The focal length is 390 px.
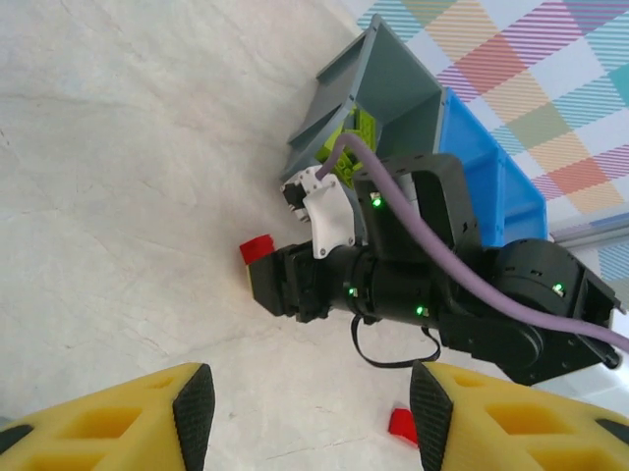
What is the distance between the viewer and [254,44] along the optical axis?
50.5 centimetres

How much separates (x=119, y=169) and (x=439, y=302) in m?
0.300

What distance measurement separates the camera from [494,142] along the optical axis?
2.042 ft

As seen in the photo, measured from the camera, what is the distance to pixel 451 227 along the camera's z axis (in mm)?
234

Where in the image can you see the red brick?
(257, 249)

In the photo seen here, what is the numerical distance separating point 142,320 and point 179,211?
110 mm

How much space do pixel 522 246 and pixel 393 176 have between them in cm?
9.6

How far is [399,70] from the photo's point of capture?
0.540m

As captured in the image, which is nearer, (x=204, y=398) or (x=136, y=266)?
(x=204, y=398)

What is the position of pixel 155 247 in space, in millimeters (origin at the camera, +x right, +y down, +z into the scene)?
(-142, 10, 358)

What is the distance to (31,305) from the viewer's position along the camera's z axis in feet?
0.949

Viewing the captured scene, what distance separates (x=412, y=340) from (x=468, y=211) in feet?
1.097

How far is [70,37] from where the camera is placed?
360 millimetres

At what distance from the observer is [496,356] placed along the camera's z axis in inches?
8.85

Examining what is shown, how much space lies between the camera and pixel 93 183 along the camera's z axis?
339 mm

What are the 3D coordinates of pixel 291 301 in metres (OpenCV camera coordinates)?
(-0.015, 0.056, 0.333)

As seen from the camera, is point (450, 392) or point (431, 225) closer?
point (450, 392)

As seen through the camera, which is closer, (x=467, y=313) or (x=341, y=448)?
(x=467, y=313)
